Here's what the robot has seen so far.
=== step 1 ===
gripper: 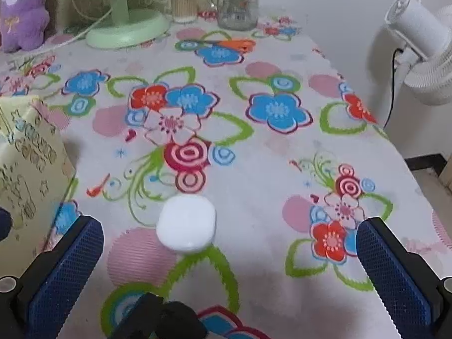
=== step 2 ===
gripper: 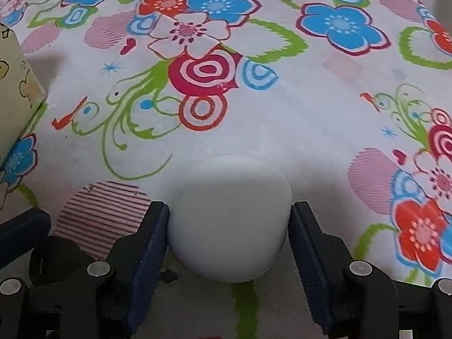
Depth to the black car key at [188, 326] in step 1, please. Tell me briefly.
Roughly 17.7 cm from the viewpoint.
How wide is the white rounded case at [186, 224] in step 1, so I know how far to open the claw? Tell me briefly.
I'd estimate 4.7 cm.
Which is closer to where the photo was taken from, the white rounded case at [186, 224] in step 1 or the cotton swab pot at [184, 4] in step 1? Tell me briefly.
the white rounded case
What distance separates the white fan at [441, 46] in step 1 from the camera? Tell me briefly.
Close to 57.2 cm.
